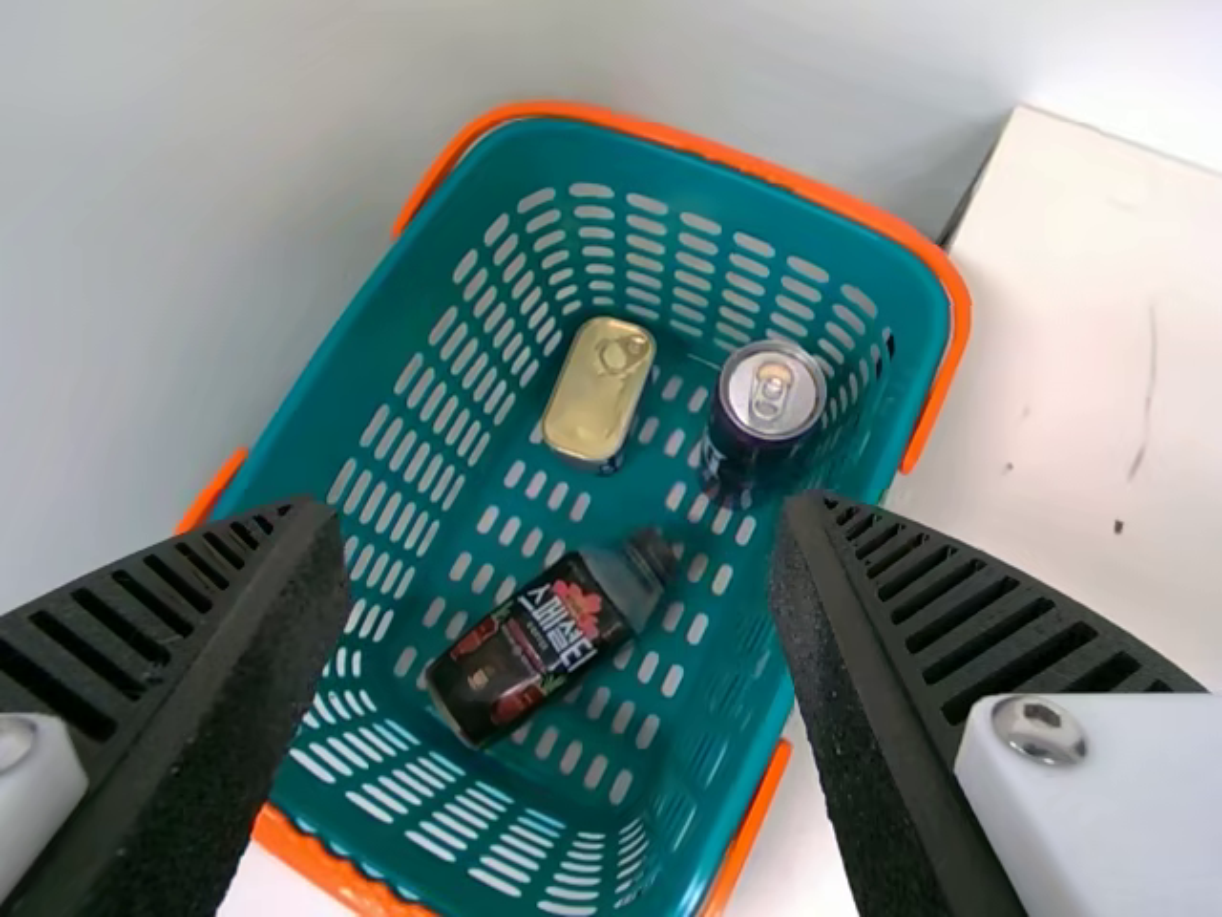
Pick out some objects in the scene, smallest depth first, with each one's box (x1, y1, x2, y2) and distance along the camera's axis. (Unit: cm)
1. soda can: [701, 340, 827, 499], 38.0 cm
2. teal plastic basket: [214, 115, 953, 917], 43.1 cm
3. dark plastic bottle: [426, 529, 676, 745], 43.3 cm
4. gold sardine tin: [542, 317, 657, 472], 49.4 cm

